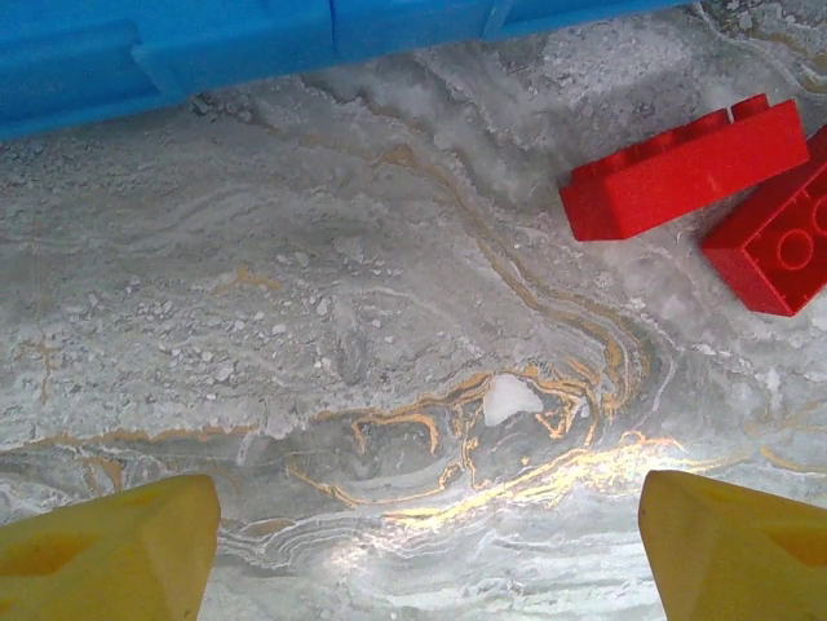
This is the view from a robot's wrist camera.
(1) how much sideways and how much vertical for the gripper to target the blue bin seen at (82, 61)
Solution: Left: 7.2 cm; up: 7.4 cm.
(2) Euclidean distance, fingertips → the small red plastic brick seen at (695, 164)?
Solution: ~12.2 cm.
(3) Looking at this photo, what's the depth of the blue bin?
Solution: ~10.4 cm.
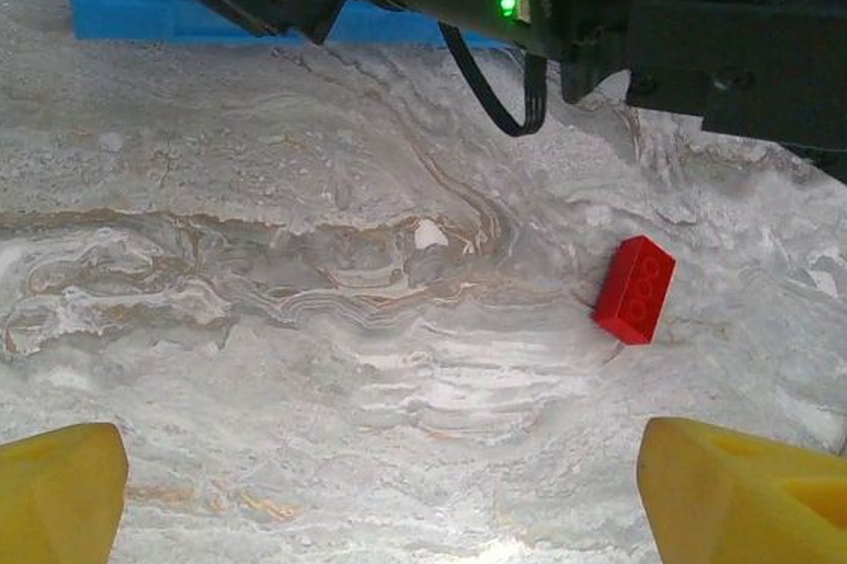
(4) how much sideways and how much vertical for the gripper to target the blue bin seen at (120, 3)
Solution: Left: 11.2 cm; up: 5.1 cm.
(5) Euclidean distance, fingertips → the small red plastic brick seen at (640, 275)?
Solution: ~33.3 cm.
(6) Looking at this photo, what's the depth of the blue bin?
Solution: ~25.4 cm.
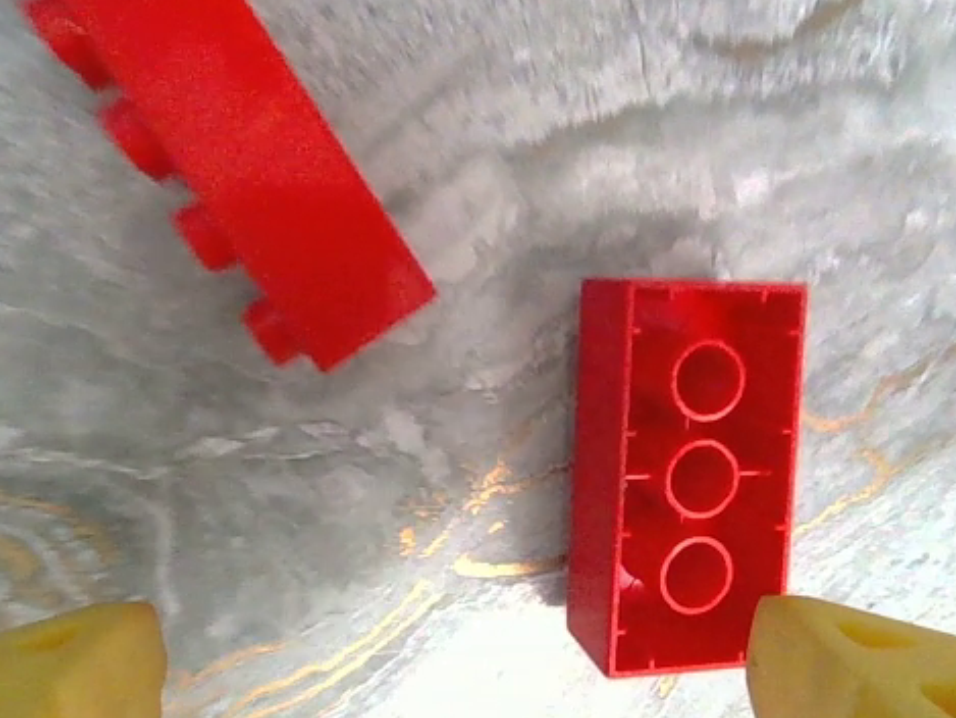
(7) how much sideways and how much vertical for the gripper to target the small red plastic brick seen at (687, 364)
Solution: Right: 3.9 cm; up: 1.1 cm.
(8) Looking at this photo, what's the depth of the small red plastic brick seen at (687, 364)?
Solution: ~13.4 cm.
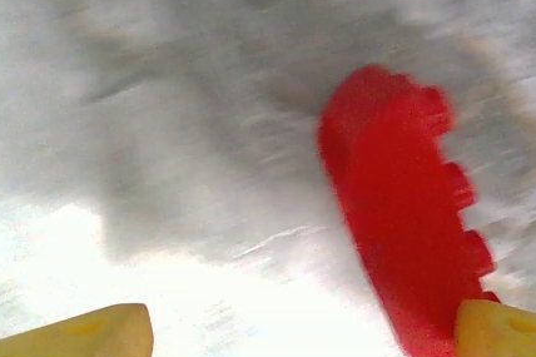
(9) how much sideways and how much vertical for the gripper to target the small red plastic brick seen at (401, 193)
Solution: Right: 1.9 cm; up: 2.4 cm.
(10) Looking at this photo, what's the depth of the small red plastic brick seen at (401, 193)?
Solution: ~9.2 cm.
